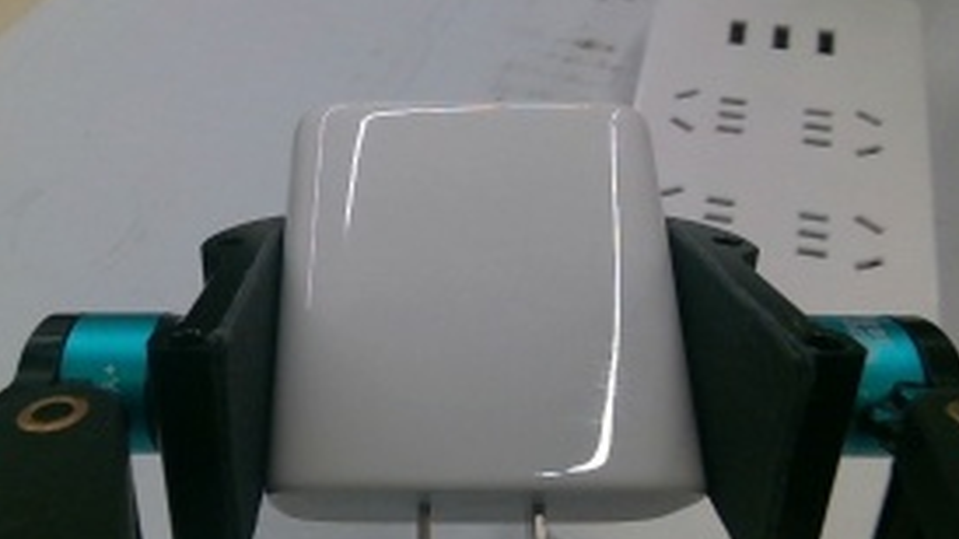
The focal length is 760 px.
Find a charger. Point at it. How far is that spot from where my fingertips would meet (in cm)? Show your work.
Where the fingertips would meet: pixel (467, 320), depth ≈ 11.4 cm
Charger: pixel (481, 393), depth ≈ 8.8 cm
Forward = object depth - fingertip depth = 8.8 - 11.4 = -2.6 cm
Right of the fingertips ≈ -0.1 cm
Down from the fingertips ≈ 0.7 cm
Distance = √(forward² + right² + down²) = √((-2.6)² + (-0.1)² + 0.7²) = 2.7 cm
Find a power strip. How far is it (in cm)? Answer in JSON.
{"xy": [782, 103], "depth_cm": 23.9}
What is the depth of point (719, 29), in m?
0.261
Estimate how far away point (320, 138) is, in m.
0.105
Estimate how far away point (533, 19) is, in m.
0.322
